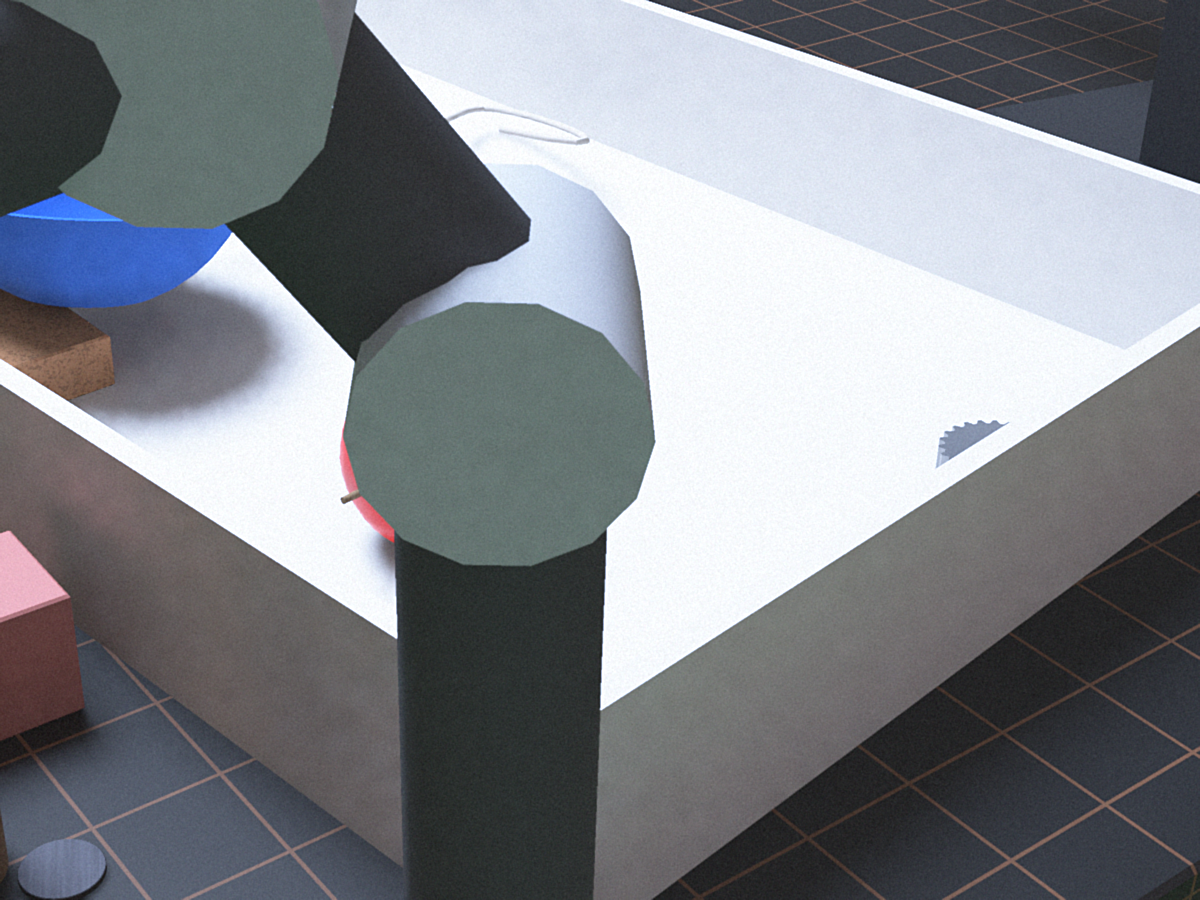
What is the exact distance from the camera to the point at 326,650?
0.513 m

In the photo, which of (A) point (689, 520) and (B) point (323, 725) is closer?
(B) point (323, 725)

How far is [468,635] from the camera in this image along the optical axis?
373 mm

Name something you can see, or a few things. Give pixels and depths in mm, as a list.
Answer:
- coin (62, 870): 519 mm

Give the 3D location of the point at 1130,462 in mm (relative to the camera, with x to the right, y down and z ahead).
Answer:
(171, 4, 644)

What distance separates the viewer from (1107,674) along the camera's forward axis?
0.607 m

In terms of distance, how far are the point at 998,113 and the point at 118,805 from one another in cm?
59.9

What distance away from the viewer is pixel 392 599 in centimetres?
62.4

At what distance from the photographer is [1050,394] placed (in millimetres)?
750

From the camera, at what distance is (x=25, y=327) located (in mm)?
726

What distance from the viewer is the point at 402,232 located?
0.330m

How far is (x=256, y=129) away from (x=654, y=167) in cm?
62.3

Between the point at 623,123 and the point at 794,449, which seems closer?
the point at 794,449

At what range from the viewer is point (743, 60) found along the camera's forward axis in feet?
2.836

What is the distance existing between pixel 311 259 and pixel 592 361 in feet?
0.163

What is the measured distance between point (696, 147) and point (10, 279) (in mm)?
327

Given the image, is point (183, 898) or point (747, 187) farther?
point (747, 187)

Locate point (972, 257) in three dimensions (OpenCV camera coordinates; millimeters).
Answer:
(152, -79, 817)
